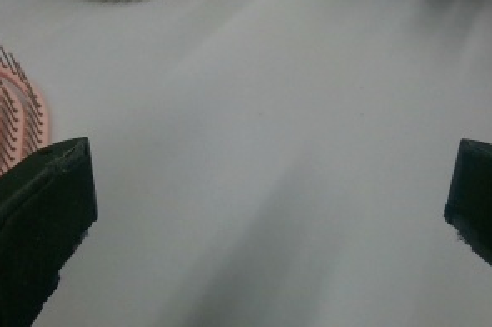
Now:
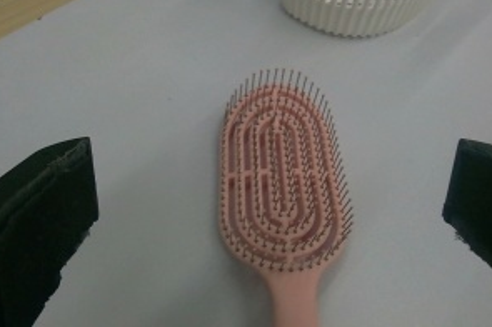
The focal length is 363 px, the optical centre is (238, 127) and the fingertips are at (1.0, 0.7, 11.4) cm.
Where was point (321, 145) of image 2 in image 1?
[23, 131]
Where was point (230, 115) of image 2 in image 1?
out of view
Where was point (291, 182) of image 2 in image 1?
out of view
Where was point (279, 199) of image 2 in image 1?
out of view
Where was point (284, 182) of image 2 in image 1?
out of view
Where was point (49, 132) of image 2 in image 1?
out of view
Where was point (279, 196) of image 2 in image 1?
out of view
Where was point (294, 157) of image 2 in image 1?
out of view
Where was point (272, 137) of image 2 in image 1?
out of view
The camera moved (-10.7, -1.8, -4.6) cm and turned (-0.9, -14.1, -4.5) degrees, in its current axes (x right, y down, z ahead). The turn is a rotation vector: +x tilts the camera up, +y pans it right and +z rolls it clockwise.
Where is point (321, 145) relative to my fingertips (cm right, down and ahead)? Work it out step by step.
Match in image 1: (23, 131)
Lens distortion: small
Without the rotation = (23, 131) rotated by (0.9, 14.1, 4.5) degrees = (131, 113)
Shift in x = 131 − 321 = -190 px
Pixels from centre = 131 − 238 = -107 px
Depth = (focal length × move right − pixels from centre × move ahead) / shift = (363 × (-10.7) − (-107) × (-4.6)) / (-190) = (-3884.1 − 492.2) / (-190) = -4376.3 / (-190) = 23.0 cm
Right of the camera = (x − centre x) × depth / focal length = (321 − 238) × 23.0 / 363 = 5.3 cm
Down from the camera = (y − centre y) × depth / focal length = (145 − 127) × 23.0 / 363 = 1.1 cm
Offset = (right, down, depth) − fingertips = (5.3, 1.1, 23.0) − (1.0, 0.7, 11.4) = (4.3, 0.4, 11.6) cm
Would closing now pinch that exact spot? no
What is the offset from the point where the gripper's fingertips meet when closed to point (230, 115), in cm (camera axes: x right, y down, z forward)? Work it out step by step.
Match in image 1: out of view, so can't triangulate
Estimated depth ≈ 23.8 cm
Right of the camera = (x − centre x) × depth / focal length = (230 − 238) × 23.8 / 363 = -0.5 cm
Down from the camera = (y − centre y) × depth / focal length = (115 − 127) × 23.8 / 363 = -0.8 cm
Offset = (right, down, depth) − fingertips = (-0.5, -0.8, 23.8) − (1.0, 0.7, 11.4) = (-1.5, -1.5, 12.4) cm
Would closing now pinch that exact spot? no
